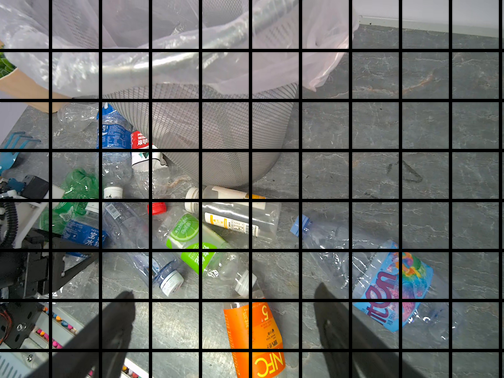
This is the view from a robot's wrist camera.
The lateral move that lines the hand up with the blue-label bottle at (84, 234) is 230 mm to the left.
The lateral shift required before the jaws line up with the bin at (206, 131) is 15 mm to the left.
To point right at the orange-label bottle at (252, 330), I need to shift 37 mm to the right and 184 mm down.
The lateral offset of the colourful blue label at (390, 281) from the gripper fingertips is 202 mm to the right.
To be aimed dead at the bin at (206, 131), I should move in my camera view up.
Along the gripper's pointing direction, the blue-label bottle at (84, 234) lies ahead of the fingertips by 219 mm.
